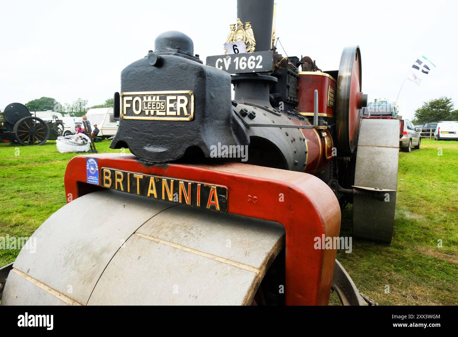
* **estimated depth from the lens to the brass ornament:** 13.4 ft.
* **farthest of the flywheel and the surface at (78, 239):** The flywheel.
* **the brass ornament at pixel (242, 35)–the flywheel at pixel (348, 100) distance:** 4.7 ft.
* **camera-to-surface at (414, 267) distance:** 14.8 ft.
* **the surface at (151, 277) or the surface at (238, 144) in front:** The surface at (151, 277).
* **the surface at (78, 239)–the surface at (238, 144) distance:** 4.0 ft.
